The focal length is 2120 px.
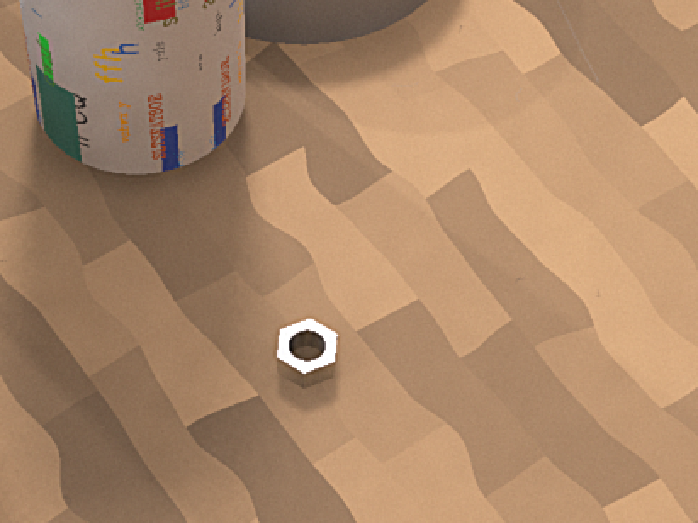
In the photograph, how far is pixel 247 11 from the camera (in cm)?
66.9

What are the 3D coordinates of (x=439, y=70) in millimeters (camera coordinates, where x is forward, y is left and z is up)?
(673, -29, 61)

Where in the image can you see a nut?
(306, 338)

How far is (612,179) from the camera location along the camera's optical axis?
2.125 ft

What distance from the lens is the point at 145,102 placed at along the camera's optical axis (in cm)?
61.1

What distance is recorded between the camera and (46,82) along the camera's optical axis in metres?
0.620

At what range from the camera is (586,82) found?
671 millimetres

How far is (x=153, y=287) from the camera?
61.9cm

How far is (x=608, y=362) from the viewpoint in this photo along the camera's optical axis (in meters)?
0.607

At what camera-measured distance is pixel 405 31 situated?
26.86 inches

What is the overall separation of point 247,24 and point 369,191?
2.88 inches

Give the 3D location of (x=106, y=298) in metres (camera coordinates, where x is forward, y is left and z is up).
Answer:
(0.616, 0.070, -0.011)
